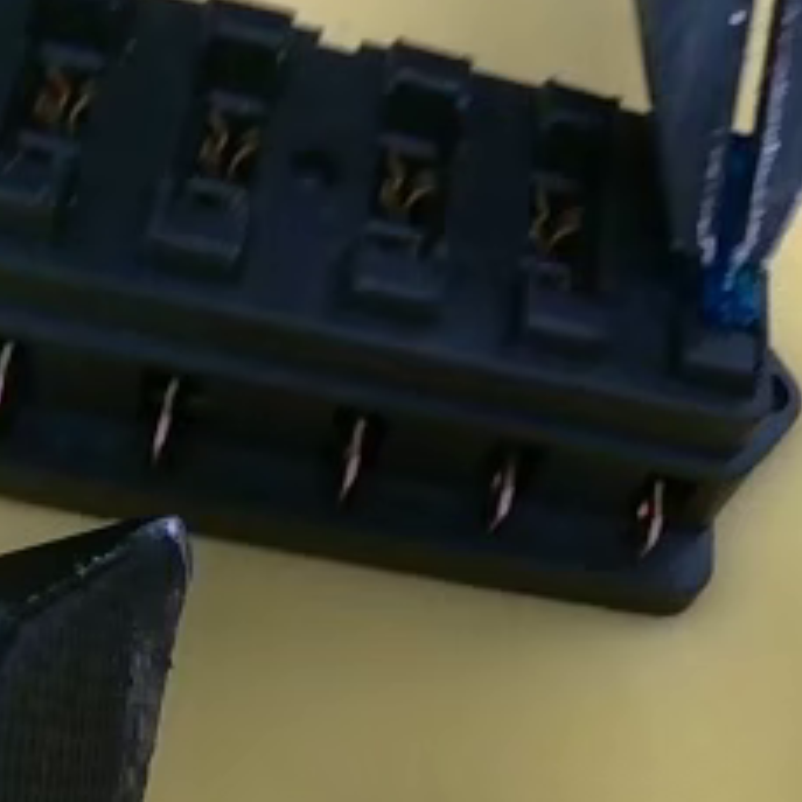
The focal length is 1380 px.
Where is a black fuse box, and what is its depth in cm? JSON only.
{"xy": [82, 239], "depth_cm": 11.9}
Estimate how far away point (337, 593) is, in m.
0.135
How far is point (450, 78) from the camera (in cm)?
12.9
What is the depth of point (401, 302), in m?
0.117
